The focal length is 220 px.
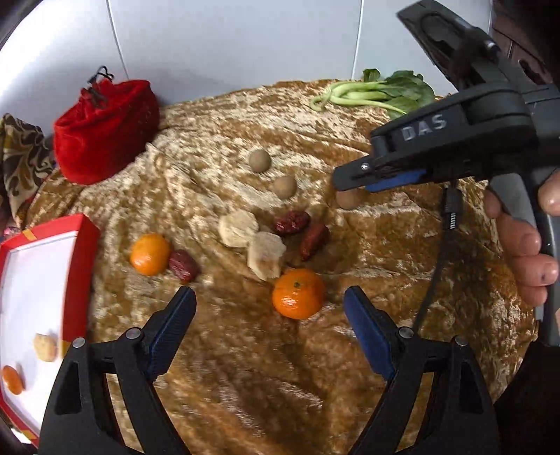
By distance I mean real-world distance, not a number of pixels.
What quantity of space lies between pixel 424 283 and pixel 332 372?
3.53 inches

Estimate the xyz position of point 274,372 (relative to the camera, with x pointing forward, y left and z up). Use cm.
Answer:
(11.4, -0.2, -8.9)

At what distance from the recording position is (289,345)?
0.13 m

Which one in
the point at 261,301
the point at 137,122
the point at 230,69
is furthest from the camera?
the point at 230,69

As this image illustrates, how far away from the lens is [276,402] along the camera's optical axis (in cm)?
10.1

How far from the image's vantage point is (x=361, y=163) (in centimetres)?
12.5

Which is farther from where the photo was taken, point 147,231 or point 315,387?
point 147,231

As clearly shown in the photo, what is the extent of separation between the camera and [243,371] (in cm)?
11.4

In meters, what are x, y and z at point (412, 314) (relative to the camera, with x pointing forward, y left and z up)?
(0.114, -0.094, -0.056)

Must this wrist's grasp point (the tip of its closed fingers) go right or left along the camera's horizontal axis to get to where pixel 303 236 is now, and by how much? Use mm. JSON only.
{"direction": "right", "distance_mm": 25}

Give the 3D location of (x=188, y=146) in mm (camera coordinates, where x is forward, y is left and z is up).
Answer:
(222, 94, 96)

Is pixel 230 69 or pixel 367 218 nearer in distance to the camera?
pixel 367 218

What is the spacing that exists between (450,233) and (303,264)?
0.13 m

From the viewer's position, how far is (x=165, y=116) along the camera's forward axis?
259 millimetres

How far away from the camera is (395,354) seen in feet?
0.19

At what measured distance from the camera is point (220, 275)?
0.508 ft

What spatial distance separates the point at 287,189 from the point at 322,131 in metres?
0.10

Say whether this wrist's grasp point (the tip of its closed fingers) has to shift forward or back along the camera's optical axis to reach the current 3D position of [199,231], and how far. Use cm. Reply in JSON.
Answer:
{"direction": "forward", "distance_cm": 3.7}

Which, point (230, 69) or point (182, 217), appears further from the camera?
point (230, 69)

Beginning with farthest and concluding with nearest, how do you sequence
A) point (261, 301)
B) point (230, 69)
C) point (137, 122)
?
point (230, 69), point (137, 122), point (261, 301)

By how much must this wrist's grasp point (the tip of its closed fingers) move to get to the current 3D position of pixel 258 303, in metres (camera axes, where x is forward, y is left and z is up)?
(0.013, 0.008, -0.016)

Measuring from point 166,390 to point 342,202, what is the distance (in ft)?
0.65

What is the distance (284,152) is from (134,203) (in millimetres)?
161

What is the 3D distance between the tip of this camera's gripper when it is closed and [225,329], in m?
0.04

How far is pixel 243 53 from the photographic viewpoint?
0.798 feet

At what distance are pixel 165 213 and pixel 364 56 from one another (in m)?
0.37

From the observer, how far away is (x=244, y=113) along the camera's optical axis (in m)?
0.26
